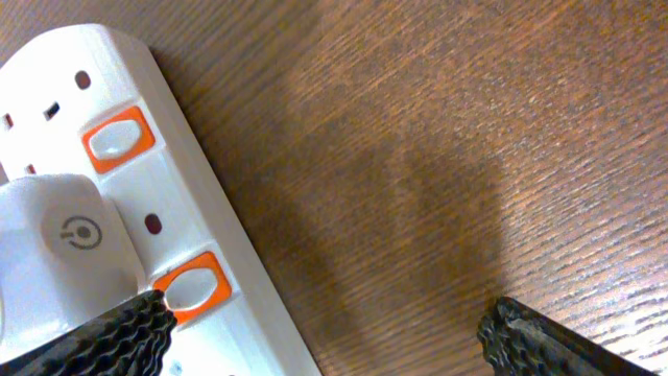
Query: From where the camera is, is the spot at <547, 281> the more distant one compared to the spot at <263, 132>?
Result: no
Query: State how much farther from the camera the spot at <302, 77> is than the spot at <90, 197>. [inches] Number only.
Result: 1.0
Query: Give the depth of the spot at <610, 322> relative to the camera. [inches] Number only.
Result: 3.6
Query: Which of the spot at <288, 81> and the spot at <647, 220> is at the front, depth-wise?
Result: spot at <647, 220>
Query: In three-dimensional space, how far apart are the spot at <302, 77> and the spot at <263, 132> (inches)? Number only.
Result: 0.9
